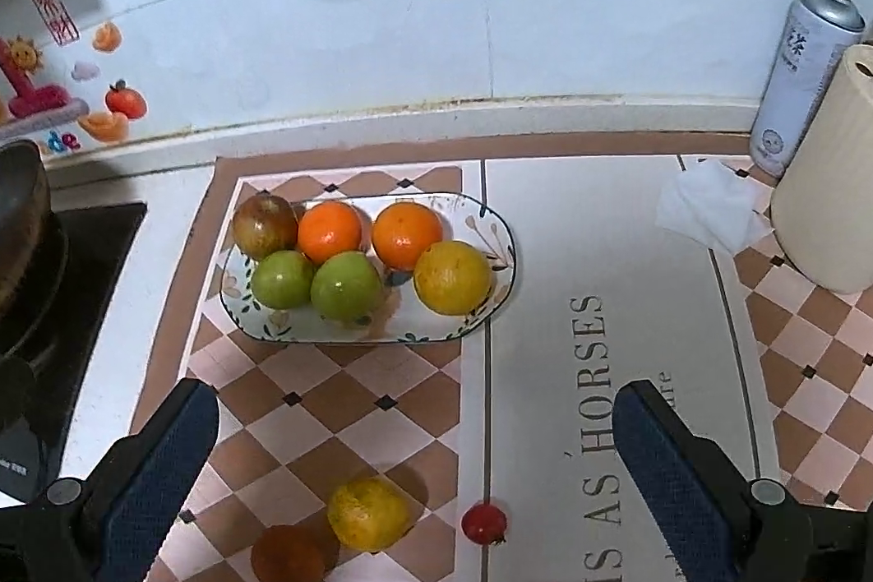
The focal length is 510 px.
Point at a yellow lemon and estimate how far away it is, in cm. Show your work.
Pixel: (450, 279)
Opposite edges: (425, 305), (478, 251)
Size in the image = √((478 - 425)² + (305 - 251)²) = 76 px
Real size ≈ 6.0 cm
Depth = focal length × real size / size in the image = 510 × 6.0 / 76 = 40.3 cm
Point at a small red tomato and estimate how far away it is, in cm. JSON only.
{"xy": [482, 524], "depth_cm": 31.4}
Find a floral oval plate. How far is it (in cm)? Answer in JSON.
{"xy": [400, 320], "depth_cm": 43.7}
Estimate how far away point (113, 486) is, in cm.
6.8
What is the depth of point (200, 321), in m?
0.478
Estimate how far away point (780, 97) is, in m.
0.412
